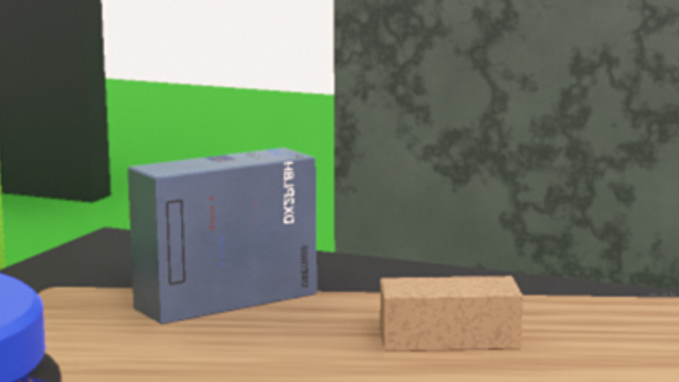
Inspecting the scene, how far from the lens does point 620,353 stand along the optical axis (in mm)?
608

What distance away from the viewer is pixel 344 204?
1170 mm

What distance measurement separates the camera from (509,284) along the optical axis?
623 mm

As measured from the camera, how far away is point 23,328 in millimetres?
330
